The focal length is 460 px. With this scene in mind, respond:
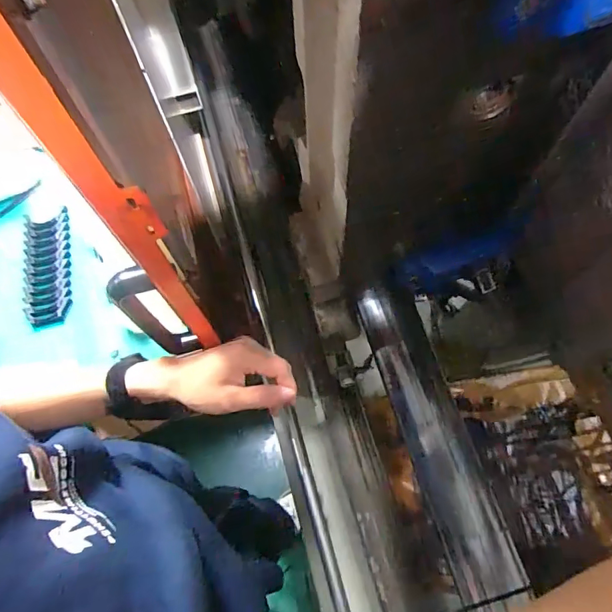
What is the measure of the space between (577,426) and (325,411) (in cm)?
99.0

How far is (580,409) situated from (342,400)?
3.356 feet

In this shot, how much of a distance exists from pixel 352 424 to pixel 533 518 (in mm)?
936

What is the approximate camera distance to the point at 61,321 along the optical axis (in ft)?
2.898

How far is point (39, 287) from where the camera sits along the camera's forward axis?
35.44 inches

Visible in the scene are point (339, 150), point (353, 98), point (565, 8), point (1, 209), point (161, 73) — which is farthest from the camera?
point (1, 209)

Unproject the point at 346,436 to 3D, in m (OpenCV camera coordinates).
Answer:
(0.052, 0.168, 0.589)

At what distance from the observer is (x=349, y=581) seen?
1.720 ft

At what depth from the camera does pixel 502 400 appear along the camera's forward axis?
1340mm

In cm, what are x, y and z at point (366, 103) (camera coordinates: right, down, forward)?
(4.6, -15.5, 35.0)

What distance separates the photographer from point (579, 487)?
47.87 inches

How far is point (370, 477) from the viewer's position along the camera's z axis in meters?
0.561

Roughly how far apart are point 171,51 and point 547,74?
1.264ft

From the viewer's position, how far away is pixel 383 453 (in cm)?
56.1

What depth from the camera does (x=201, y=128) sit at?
0.739 m

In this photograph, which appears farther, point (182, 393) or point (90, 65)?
point (90, 65)

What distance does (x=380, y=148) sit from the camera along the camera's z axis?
0.391 meters

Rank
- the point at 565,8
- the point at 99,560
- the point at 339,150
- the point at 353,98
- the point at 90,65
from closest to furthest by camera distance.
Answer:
the point at 565,8 → the point at 99,560 → the point at 353,98 → the point at 339,150 → the point at 90,65

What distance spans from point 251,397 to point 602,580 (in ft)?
0.973

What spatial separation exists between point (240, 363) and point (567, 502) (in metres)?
1.186

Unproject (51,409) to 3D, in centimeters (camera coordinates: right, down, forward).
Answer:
(-24.9, 10.1, 44.7)

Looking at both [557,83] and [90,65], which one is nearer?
[557,83]

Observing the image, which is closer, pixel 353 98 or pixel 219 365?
pixel 353 98
